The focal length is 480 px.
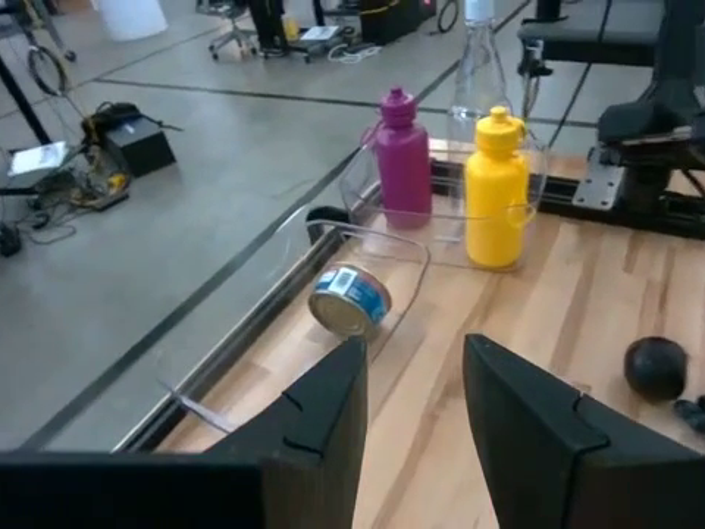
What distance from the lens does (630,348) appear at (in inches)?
16.83

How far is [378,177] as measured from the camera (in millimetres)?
739

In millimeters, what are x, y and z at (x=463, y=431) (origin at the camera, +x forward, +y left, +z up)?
(435, -103, -155)

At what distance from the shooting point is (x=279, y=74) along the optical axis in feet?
14.011

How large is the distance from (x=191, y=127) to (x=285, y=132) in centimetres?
83.6

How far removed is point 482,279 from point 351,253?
7.35 inches

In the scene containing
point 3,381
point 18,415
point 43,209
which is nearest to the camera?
point 18,415

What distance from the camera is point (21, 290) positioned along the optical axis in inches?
89.82

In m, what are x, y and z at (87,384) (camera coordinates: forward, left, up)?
(1.740, 0.951, -0.430)

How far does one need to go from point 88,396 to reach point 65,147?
2.164 metres

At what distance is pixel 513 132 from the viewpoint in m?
0.497

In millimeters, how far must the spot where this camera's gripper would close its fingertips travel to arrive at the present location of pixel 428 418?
371

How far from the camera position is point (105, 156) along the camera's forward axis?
325.4 cm

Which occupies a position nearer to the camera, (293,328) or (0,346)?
(293,328)

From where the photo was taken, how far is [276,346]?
557 mm

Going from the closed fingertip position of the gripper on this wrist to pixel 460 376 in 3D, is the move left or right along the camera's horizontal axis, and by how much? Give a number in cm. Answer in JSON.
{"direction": "right", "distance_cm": 9.5}

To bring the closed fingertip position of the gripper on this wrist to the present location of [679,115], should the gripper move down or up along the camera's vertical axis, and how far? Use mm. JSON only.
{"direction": "up", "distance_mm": 121}

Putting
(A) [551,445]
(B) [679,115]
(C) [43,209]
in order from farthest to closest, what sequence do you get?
(C) [43,209], (B) [679,115], (A) [551,445]

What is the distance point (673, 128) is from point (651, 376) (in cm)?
21.9

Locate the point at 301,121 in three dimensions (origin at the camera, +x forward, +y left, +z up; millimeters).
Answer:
(3361, 352, 1004)

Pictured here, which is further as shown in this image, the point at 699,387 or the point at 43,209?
the point at 43,209

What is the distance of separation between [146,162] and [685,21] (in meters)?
3.063

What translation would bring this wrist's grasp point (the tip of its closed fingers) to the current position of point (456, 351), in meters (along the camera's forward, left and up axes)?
(0.400, -0.097, -0.074)

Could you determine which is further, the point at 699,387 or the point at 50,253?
the point at 50,253

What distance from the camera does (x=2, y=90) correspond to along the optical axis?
4.081 m

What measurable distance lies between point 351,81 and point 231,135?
1116 mm

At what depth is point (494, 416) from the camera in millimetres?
86
